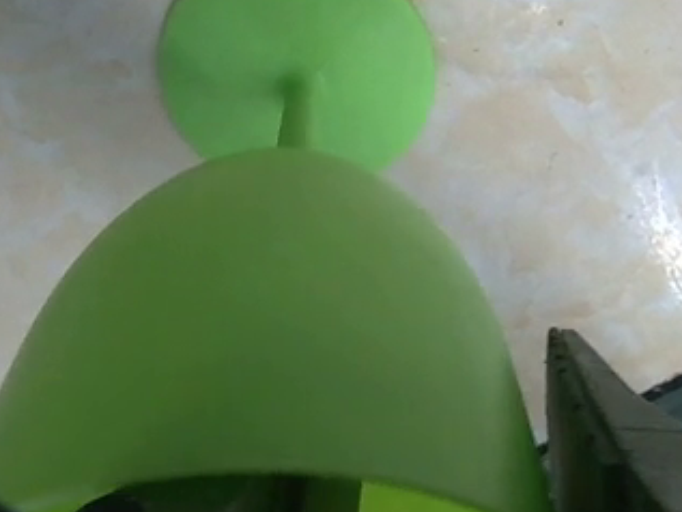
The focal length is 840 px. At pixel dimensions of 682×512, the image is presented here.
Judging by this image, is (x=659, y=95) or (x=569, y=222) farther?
(x=569, y=222)

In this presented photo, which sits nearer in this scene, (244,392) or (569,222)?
(244,392)

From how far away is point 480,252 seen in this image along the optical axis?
0.909 ft

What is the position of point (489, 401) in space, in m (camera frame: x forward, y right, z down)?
(0.107, 0.019, 0.019)

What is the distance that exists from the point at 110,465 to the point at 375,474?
0.086ft

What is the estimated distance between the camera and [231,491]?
8.2cm

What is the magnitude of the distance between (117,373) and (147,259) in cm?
2.2

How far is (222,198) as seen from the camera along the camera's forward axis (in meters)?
0.124

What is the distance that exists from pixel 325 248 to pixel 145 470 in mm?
40

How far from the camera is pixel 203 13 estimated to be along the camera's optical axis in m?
0.222

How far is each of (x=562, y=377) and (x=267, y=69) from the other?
0.139m

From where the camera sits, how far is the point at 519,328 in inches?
11.78

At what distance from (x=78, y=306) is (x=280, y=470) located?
0.041m

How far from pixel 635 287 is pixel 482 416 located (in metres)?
0.207

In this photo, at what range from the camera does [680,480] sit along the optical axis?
0.261ft

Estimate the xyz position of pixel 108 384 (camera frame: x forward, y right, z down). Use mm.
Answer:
(96, -25, 14)

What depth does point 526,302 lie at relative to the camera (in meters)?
0.292

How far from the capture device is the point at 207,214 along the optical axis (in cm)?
12.1

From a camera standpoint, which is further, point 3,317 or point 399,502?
point 3,317

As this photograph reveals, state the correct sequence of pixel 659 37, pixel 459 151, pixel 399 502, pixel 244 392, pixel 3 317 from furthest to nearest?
pixel 3 317, pixel 459 151, pixel 659 37, pixel 399 502, pixel 244 392

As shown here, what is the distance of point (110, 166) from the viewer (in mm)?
251

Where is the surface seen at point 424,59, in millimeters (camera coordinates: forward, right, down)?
(232, 23, -55)

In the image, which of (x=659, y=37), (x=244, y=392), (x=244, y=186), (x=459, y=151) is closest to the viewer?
(x=244, y=392)
